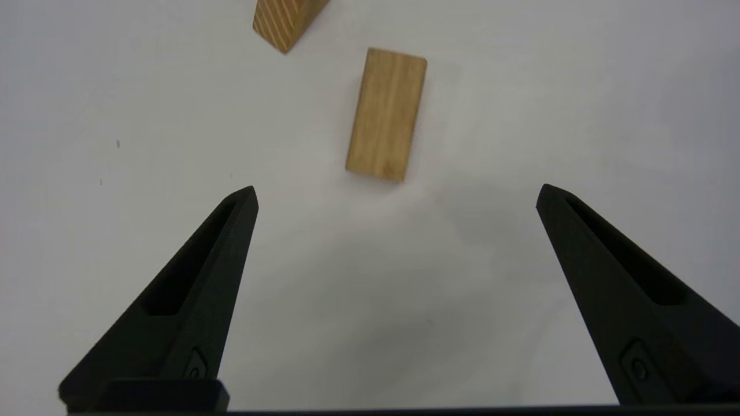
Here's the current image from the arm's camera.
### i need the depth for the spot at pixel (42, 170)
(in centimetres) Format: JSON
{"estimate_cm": 21.9}

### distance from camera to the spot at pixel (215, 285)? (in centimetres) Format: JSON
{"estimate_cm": 8.7}

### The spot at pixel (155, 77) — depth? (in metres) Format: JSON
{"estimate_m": 0.212}

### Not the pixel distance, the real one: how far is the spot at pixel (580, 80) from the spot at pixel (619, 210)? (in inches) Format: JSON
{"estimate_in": 2.9}

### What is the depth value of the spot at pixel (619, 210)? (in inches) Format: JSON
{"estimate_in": 8.0}

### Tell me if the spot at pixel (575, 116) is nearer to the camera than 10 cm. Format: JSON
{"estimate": false}

